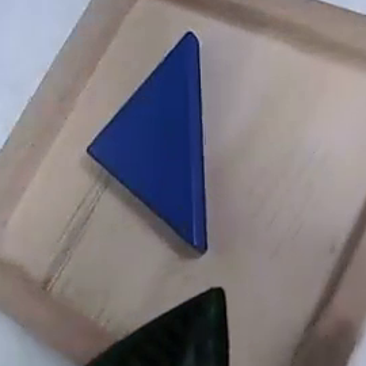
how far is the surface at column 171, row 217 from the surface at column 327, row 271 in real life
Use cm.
Close to 4.9 cm.
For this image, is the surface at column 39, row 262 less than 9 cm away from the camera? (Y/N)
N
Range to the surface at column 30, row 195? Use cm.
Maybe 20.7 cm.
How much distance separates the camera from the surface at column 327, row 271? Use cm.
Roughly 16.4 cm.
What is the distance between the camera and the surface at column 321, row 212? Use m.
It's roughly 0.171 m from the lens.
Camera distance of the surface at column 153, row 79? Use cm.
About 20.1 cm from the camera.
